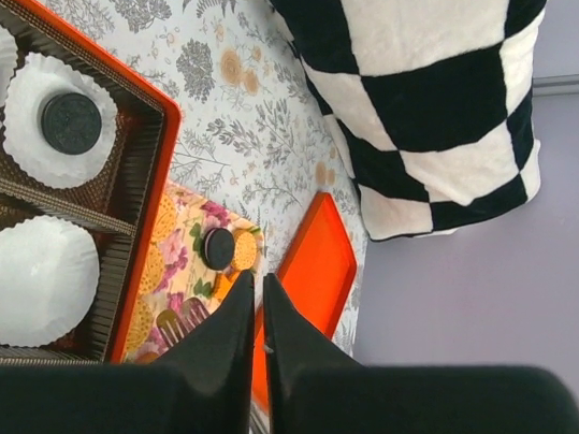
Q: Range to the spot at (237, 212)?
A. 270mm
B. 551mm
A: B
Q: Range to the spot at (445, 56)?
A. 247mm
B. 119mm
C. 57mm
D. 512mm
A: D
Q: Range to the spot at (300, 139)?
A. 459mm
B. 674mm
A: B
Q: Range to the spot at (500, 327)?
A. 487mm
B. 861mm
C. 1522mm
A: B
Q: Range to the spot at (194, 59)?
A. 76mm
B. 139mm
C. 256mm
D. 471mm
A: D
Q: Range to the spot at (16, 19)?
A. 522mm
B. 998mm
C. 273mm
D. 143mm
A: C
